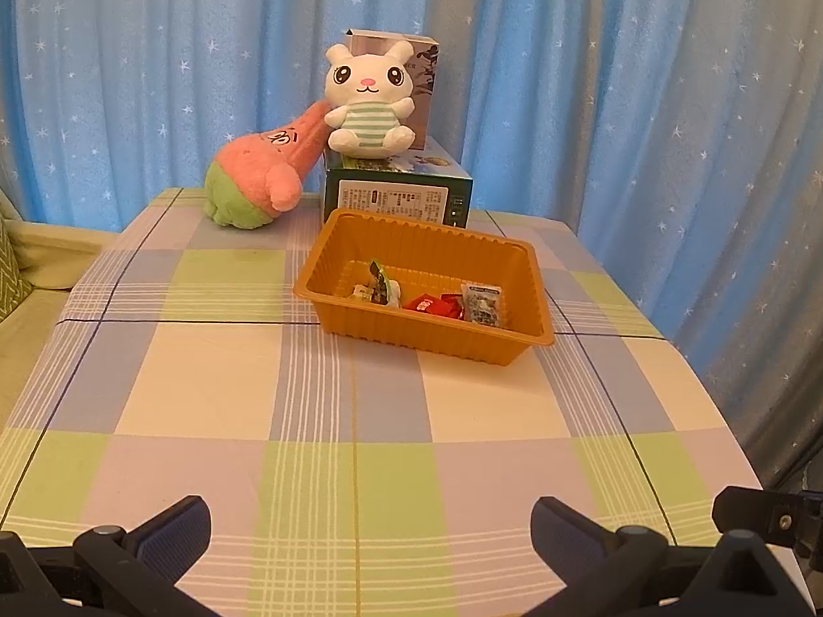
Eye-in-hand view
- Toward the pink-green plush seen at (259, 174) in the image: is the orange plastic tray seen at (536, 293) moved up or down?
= up
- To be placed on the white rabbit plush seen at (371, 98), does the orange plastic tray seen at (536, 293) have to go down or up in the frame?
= up
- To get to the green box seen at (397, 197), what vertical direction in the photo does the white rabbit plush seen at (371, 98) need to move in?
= down
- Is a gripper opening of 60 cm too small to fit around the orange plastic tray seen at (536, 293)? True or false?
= false
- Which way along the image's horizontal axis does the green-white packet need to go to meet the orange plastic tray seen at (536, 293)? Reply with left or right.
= right
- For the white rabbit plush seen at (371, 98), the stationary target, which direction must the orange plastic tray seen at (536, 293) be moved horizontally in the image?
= left
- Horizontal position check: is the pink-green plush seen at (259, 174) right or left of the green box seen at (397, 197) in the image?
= left
